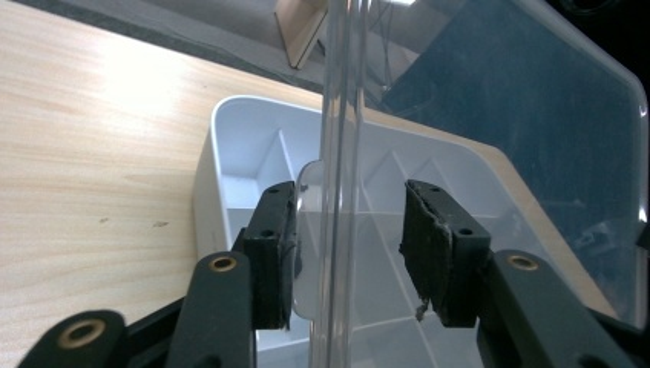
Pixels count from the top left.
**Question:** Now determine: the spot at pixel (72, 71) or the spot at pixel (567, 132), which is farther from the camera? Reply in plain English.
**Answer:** The spot at pixel (72, 71), it's more distant.

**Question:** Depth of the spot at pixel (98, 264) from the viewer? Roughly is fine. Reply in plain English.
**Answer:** The camera is 20 cm from the spot at pixel (98, 264).

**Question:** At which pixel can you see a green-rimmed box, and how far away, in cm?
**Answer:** I can't find the green-rimmed box in this picture.

